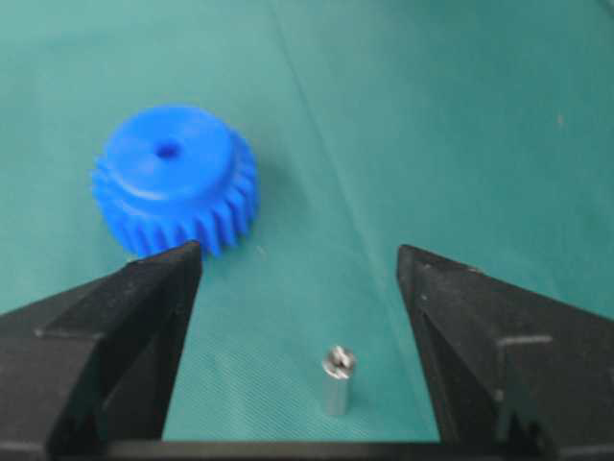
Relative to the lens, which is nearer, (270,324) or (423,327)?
(423,327)

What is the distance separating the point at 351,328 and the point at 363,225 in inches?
2.37

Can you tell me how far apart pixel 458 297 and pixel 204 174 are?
0.615 ft

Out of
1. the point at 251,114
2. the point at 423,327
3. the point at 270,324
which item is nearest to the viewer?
the point at 423,327

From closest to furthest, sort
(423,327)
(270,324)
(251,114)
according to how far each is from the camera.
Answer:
(423,327) < (270,324) < (251,114)

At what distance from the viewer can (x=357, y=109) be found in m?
0.373

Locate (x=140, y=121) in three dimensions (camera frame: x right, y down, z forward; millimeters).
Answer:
(-79, -57, 301)

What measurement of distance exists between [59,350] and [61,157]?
0.289 meters

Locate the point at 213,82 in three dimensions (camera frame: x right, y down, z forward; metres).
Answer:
(-0.056, -0.098, 0.390)

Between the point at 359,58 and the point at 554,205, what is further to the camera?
the point at 359,58

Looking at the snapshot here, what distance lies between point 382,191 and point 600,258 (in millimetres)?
113

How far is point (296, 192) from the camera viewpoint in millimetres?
335

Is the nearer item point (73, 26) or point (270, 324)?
point (270, 324)

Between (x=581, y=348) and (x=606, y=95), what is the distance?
331 mm

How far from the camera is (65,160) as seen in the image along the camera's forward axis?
352mm

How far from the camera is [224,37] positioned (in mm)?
416

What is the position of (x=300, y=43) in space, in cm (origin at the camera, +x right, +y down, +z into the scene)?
(-0.2, -12.9, 41.2)

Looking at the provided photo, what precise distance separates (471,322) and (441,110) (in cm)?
28.2

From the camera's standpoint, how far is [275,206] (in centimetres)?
33.0

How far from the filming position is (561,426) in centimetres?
8.0

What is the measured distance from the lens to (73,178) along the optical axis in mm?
345

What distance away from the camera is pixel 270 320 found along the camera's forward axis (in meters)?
0.290

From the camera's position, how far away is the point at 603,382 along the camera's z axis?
0.271ft
